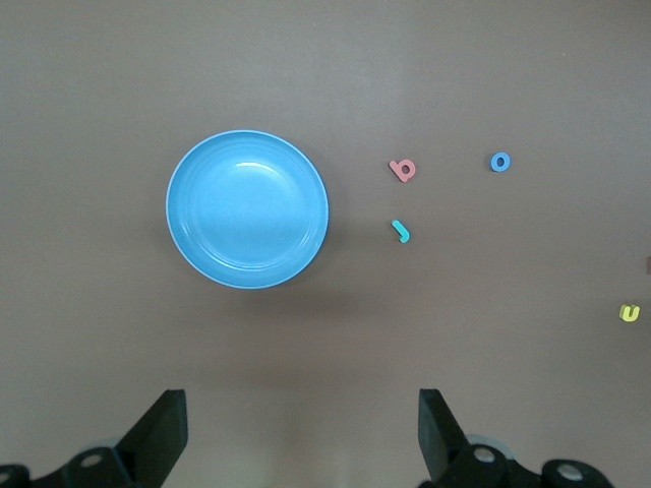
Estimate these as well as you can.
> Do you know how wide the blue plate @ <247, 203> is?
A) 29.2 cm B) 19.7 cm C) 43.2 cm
B
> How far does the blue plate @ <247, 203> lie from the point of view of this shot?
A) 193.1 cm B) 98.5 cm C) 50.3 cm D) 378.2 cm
C
